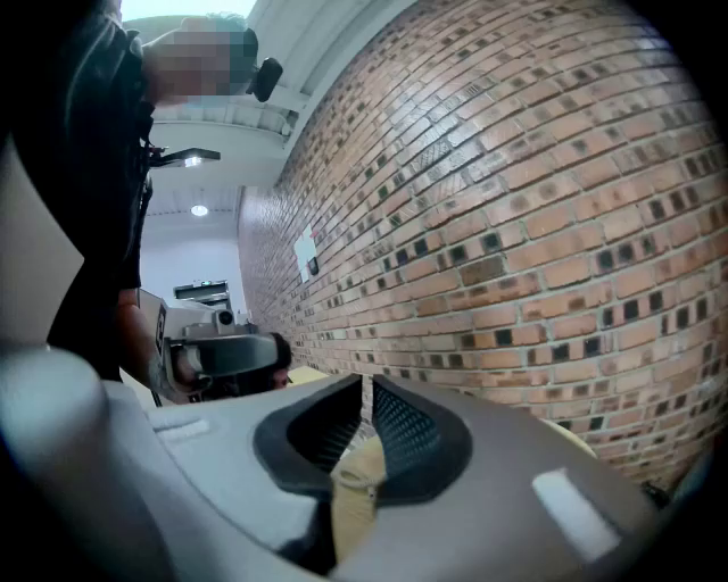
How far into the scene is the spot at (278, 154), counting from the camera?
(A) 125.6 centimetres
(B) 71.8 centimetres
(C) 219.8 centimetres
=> (A) 125.6 centimetres
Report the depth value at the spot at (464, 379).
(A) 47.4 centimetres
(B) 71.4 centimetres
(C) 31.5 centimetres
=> (A) 47.4 centimetres
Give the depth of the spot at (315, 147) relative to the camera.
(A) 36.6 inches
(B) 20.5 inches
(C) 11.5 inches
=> (A) 36.6 inches
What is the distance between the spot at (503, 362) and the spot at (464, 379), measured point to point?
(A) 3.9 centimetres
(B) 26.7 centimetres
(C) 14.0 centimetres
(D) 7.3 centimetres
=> (C) 14.0 centimetres
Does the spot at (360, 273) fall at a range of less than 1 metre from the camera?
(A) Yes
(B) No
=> (A) Yes
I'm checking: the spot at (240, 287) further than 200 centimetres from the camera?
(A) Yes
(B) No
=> (A) Yes
